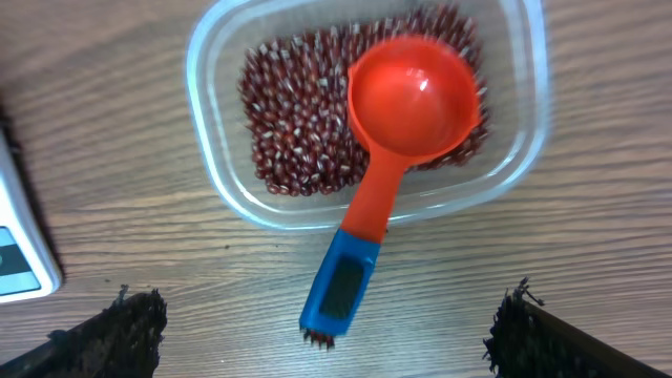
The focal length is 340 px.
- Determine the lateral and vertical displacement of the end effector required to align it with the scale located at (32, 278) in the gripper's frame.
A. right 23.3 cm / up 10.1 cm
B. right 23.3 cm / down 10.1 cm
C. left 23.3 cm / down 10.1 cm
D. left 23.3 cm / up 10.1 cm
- C
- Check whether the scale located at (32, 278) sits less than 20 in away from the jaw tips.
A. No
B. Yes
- B
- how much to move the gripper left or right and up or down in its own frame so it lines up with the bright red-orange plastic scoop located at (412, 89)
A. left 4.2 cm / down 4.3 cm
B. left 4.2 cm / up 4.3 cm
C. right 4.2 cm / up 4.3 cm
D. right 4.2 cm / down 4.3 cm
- C
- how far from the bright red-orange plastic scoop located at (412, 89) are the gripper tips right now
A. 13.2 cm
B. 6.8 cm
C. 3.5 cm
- A
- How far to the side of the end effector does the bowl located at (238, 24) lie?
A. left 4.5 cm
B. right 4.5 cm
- A
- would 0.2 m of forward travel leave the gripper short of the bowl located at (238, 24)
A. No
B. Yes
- A
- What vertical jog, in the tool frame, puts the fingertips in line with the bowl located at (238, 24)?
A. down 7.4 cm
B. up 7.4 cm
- B
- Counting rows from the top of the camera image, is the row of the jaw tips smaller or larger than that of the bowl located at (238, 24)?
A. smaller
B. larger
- B
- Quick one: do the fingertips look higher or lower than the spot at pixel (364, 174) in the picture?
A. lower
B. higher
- A
